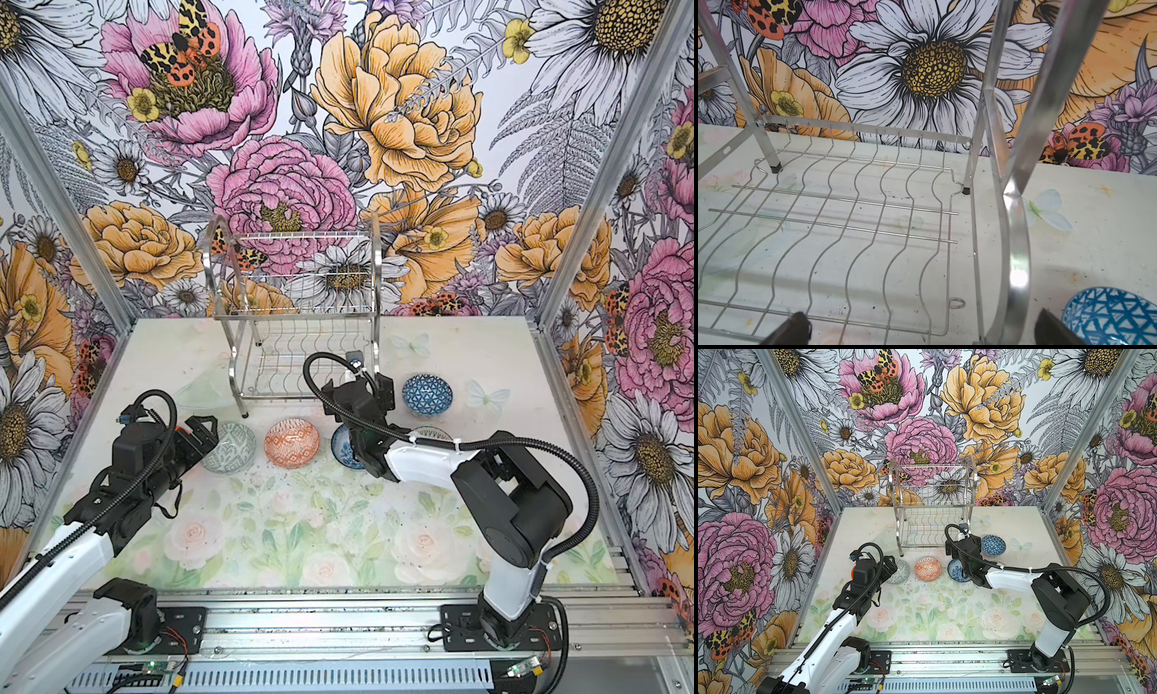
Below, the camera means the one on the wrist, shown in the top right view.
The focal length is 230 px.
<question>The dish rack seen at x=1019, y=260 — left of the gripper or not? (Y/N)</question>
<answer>N</answer>
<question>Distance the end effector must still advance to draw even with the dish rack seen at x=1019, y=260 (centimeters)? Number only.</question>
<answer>2.9</answer>
